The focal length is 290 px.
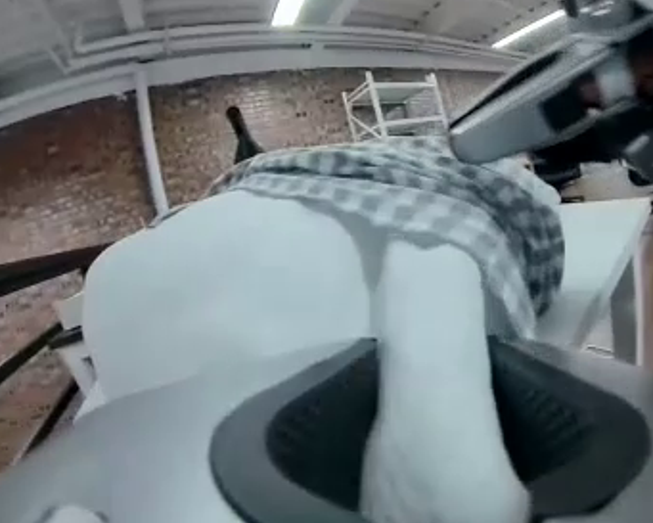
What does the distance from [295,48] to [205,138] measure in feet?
4.709

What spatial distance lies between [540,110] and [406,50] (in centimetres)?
431.9

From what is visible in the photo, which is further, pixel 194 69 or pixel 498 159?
pixel 194 69

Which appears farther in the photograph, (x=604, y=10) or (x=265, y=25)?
(x=265, y=25)

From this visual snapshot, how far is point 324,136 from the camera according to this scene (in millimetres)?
3138

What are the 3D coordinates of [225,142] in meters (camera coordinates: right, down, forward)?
(-1.067, -1.134, 2.827)

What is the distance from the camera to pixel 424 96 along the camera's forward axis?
10.595 ft

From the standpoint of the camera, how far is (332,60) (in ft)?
9.791

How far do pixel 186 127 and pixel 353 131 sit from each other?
1.787 m

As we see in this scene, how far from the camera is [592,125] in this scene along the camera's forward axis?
101 mm

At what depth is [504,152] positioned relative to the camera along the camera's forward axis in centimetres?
13.1

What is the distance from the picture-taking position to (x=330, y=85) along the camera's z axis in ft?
10.041

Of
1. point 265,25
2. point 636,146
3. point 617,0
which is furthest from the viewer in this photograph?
point 265,25

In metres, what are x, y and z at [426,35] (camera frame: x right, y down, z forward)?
(1.100, -2.853, 2.802)

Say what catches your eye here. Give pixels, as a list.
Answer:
- pillow (441,443)

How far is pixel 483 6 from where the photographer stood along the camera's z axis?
2.444 metres

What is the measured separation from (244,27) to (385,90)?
161.3 centimetres

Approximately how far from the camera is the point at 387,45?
301.9cm
